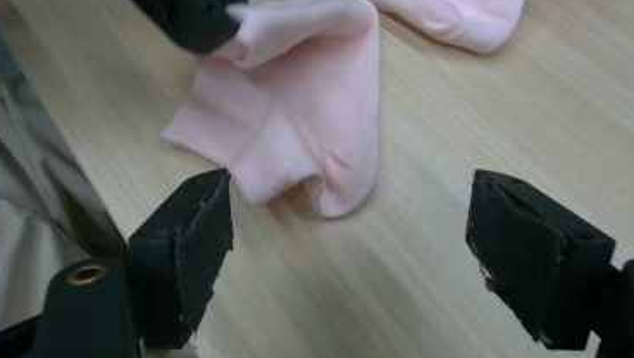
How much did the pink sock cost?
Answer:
Can't tell from the photo
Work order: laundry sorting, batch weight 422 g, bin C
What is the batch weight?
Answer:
422 g
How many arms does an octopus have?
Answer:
An octopus has eight arms.
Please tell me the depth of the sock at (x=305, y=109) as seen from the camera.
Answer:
15.6cm
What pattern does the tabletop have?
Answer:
Wood grain
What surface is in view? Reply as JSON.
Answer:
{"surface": "tabletop", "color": "light tan"}
